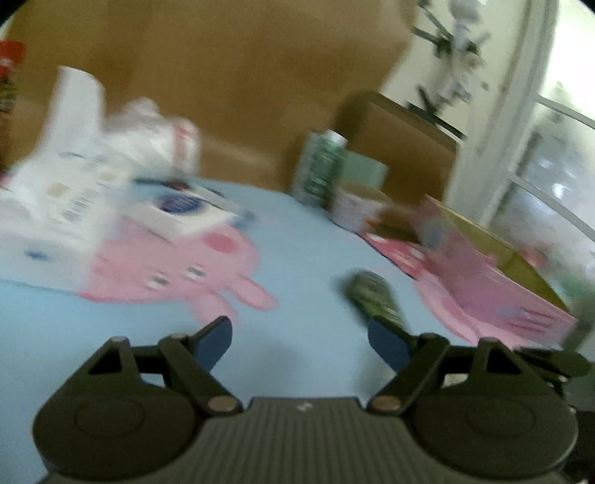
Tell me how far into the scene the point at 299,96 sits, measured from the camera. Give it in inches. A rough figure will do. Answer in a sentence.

The camera sees the point at 299,96 at a depth of 16 inches.

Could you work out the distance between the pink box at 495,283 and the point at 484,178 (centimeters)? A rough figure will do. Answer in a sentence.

Measured in 3D, the distance from the pink box at 495,283 to the point at 484,178 is 55 centimeters.

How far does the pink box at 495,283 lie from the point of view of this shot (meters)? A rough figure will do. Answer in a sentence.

The distance between the lens and the pink box at 495,283 is 0.27 meters.

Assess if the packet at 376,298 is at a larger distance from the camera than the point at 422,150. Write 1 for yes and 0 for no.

0

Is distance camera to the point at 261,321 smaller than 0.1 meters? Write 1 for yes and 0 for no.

0

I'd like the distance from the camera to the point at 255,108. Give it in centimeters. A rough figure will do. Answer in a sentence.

The point at 255,108 has a depth from the camera of 40 centimeters.

